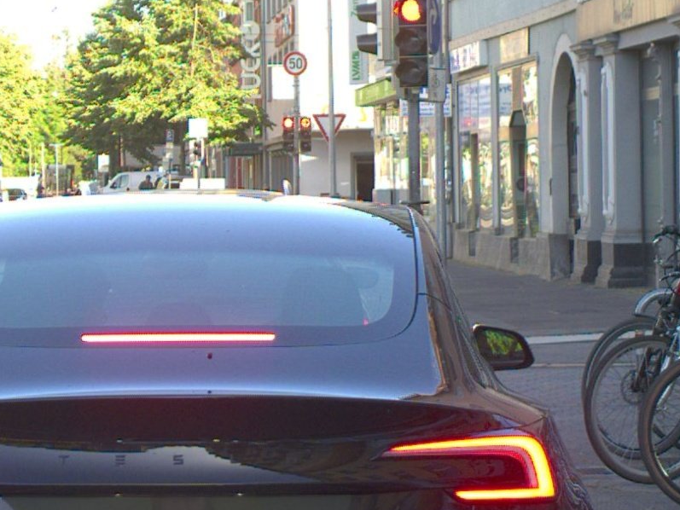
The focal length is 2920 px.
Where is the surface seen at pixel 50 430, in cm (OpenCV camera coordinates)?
(-56, 34, 567)

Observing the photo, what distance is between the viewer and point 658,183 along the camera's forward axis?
123 ft

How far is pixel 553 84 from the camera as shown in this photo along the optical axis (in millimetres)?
46105

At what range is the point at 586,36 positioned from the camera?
42.1m

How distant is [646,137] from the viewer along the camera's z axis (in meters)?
37.5

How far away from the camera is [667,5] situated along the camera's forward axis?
116 ft

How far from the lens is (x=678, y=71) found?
37.5m

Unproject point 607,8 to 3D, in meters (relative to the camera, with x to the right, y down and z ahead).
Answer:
(3.62, -3.34, 39.93)

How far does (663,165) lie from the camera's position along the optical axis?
123ft

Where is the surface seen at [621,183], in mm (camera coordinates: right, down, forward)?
(3758, -944, 39337)

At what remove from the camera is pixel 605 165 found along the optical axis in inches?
1559

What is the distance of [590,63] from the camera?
139 feet
